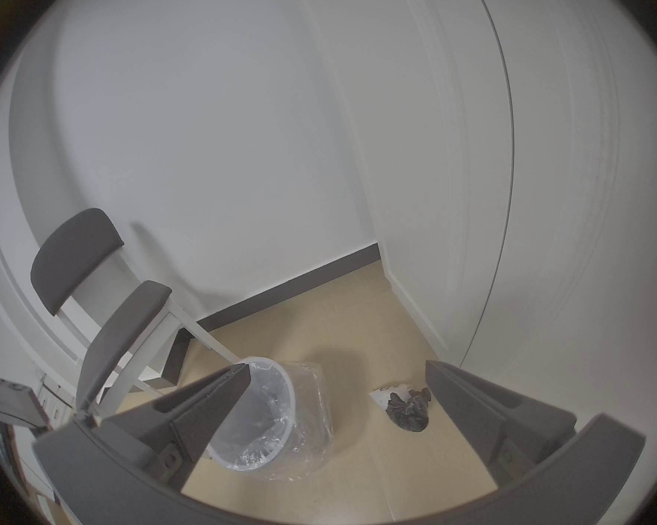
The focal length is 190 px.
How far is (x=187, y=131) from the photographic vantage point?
447 millimetres

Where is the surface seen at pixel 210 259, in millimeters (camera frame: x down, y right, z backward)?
(-14, -464, -680)

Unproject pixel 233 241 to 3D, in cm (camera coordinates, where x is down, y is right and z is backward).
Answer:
(-7.8, -35.4, -66.7)

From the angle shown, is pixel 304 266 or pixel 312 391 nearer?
pixel 312 391

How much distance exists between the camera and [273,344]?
2.246ft

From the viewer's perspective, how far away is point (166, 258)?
0.632 metres

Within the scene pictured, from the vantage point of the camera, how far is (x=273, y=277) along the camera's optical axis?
779mm

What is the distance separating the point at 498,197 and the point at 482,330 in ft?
0.618

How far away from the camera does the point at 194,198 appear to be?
56.0 centimetres

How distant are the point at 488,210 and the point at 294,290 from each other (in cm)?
77.6

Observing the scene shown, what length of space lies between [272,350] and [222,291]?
0.337 metres

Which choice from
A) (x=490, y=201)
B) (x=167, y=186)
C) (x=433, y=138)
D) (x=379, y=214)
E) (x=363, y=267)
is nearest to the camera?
(x=490, y=201)

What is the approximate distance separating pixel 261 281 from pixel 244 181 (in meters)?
0.400

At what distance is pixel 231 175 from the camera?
55.4cm

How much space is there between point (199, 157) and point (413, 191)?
2.075 feet

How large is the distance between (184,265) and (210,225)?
0.732ft

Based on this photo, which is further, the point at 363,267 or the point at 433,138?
the point at 363,267

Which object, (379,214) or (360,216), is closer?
(379,214)

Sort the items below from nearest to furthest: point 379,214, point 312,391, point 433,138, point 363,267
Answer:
point 433,138
point 312,391
point 379,214
point 363,267

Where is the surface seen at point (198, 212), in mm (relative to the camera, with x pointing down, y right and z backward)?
(-179, -457, -586)

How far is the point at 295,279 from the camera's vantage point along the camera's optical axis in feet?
2.638

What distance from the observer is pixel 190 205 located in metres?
0.568

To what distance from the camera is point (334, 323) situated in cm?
67.7
